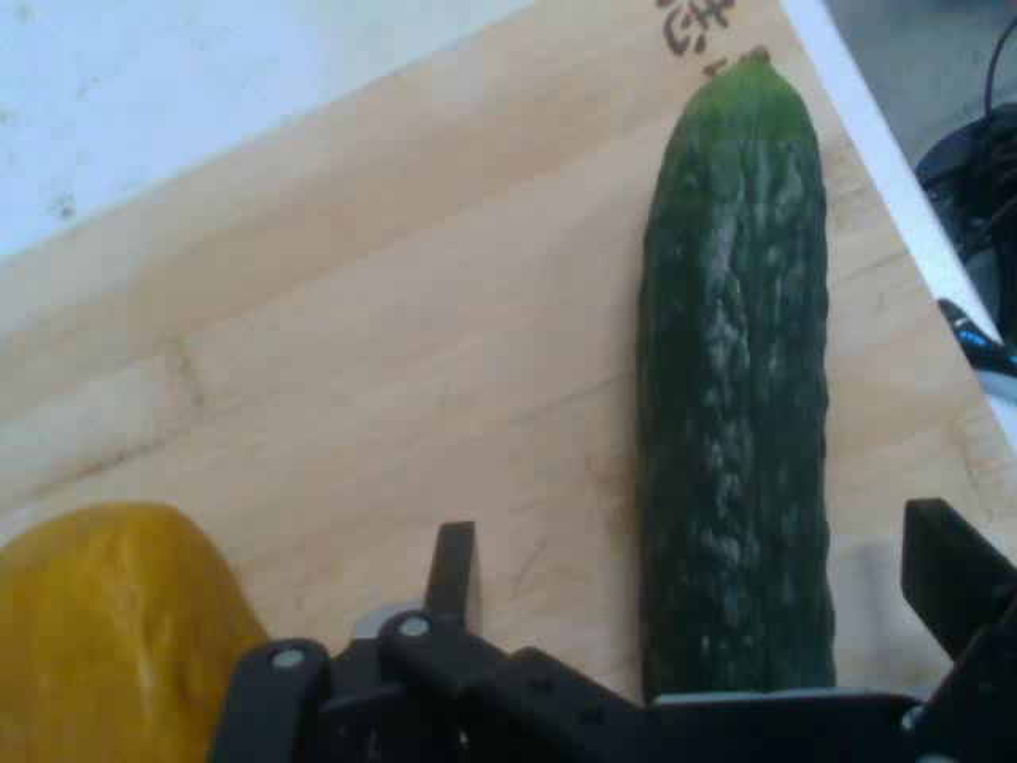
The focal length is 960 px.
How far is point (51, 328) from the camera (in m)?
0.268
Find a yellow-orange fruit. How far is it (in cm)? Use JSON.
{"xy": [110, 638], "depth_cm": 19.7}
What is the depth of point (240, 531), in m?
0.246
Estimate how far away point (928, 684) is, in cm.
21.0
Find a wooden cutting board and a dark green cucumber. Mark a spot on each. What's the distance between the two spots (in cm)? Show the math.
Wooden cutting board: at (398, 320), depth ≈ 24.8 cm
Dark green cucumber: at (739, 367), depth ≈ 19.1 cm
Offset in the image plane ≈ 7.6 cm
Depth offset = 24.8 − 19.1 = 5.7 cm
Total distance = √(offset in the image plane² + depth offset²) = √(7.6² + 5.7²) = 9.5 cm
